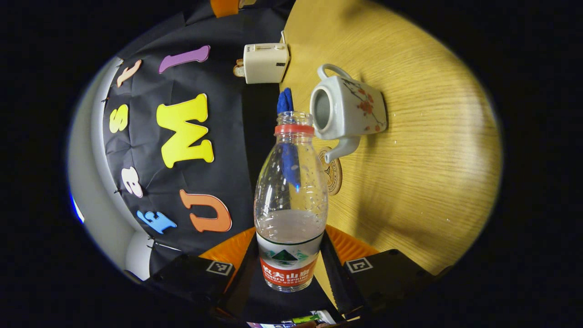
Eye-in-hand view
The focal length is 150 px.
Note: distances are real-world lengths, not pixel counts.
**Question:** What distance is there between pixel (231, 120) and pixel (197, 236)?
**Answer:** The estimated distance from pixel (197, 236) to pixel (231, 120) is 30.1 inches.

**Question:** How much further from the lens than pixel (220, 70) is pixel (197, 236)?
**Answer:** The distance from the camera to pixel (197, 236) minus the distance to pixel (220, 70) comes out to 7.6 inches.

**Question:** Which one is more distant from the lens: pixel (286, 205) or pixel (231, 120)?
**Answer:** For pixel (286, 205) versus pixel (231, 120), the deeper object is pixel (231, 120).

